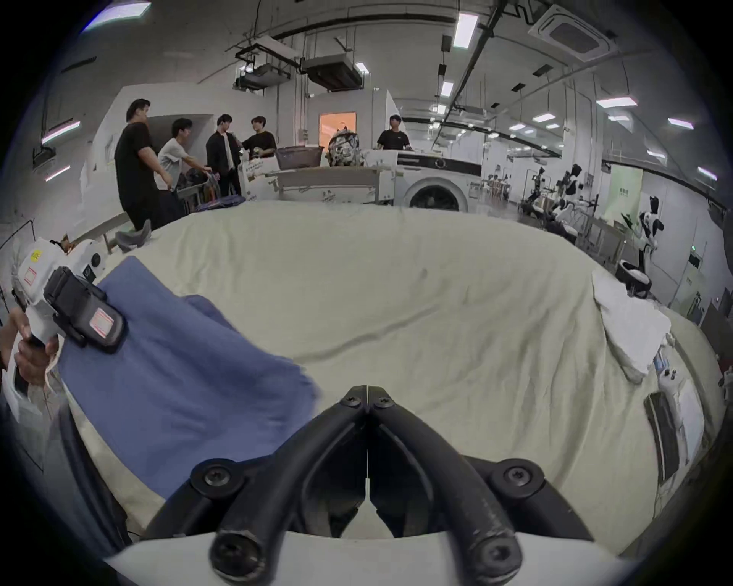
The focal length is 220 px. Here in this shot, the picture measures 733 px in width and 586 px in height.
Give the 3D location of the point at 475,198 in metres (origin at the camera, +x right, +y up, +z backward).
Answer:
(0.734, 0.638, -1.255)

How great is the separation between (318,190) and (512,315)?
158.1 centimetres

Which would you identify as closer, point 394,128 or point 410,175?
point 410,175

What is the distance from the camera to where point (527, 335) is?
0.248 metres

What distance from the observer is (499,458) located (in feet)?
0.426

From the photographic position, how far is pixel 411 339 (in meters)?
0.254

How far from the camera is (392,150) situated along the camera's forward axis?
123.5cm

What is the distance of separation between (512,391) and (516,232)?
0.710 metres

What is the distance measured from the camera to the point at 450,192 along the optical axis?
4.220ft

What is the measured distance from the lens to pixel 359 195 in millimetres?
1468

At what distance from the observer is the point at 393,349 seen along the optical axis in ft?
0.792

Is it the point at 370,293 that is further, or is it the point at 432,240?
the point at 432,240

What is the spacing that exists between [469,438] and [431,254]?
0.367m

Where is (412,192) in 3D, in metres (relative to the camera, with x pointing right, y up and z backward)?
(0.310, 0.683, -1.351)

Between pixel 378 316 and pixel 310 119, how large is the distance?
717.6 centimetres

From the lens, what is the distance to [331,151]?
129.1 cm

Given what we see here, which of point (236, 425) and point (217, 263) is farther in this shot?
point (217, 263)

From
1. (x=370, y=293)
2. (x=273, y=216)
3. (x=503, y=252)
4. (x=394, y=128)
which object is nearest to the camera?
(x=370, y=293)

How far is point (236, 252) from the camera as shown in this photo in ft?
1.452

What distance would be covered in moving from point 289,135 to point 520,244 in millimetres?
6381

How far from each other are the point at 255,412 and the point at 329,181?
4.982 ft

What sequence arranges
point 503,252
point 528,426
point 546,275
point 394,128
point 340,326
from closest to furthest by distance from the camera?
point 528,426, point 340,326, point 546,275, point 503,252, point 394,128

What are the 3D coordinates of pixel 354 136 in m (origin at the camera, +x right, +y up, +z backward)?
(-0.083, 1.061, -1.220)
